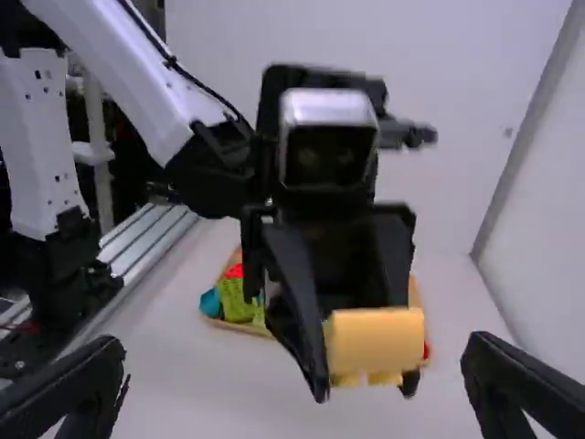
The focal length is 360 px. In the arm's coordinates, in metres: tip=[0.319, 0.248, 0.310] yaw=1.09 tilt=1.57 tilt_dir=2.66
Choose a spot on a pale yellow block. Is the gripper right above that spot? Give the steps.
Pale yellow block: pixel (375, 340)
Going straight down, the gripper lands: below the image
Error right in the image ~ 0.029 m
Error up in the image ~ 0.021 m
Image right, in the arm's axes = (cos(yaw), sin(yaw)) = (cos(1.09), sin(1.09)) = (0.462, 0.887)
Image up, in the arm's axes = (-sin(yaw), cos(yaw)) = (-0.887, 0.462)
Move = error right * image right + error up * image up = 0.029 * (0.462, 0.887) + 0.021 * (-0.887, 0.462) = (-0.005, 0.035) m
New position = tip + move = (0.319, 0.248) + (-0.005, 0.035) = (0.314, 0.283) m
Length of the move = sqrt((-0.005)**2 + 0.035**2) = 0.035 m
Lined up (within 0.02 m)? 0.035 >= 0.02, so no
